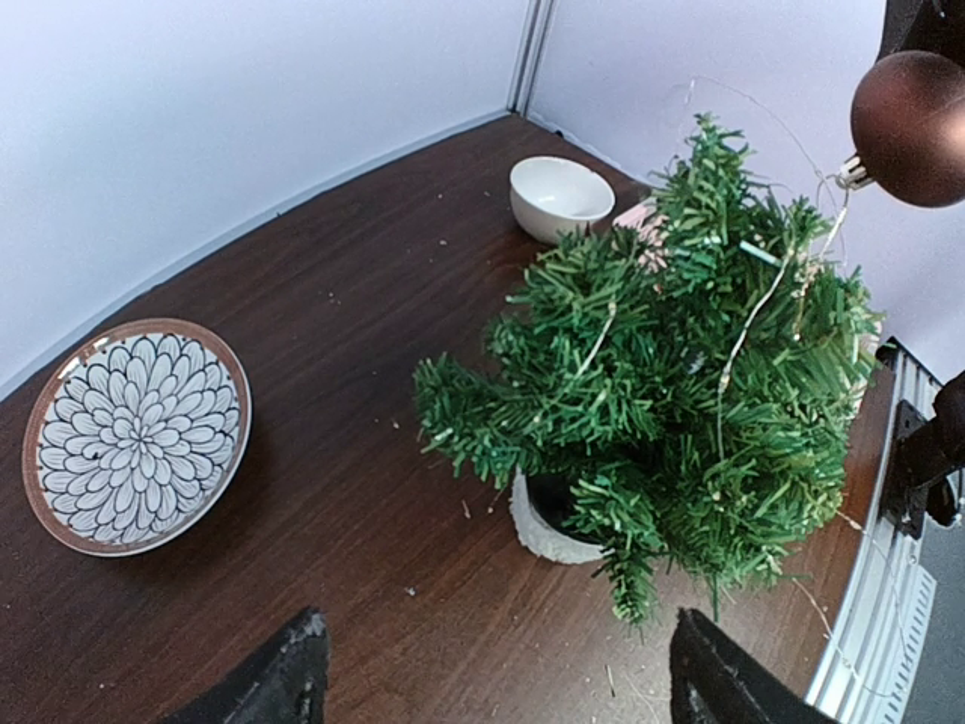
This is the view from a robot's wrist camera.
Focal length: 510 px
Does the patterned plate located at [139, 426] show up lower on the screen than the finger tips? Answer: No.
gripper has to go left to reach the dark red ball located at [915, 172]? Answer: No.
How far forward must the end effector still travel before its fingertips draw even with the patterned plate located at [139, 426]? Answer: 22.8 centimetres.
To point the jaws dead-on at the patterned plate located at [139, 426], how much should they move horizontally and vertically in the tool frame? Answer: 29.1 centimetres to the left, 8.9 centimetres down.
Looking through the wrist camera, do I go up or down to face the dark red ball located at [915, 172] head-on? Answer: Up.
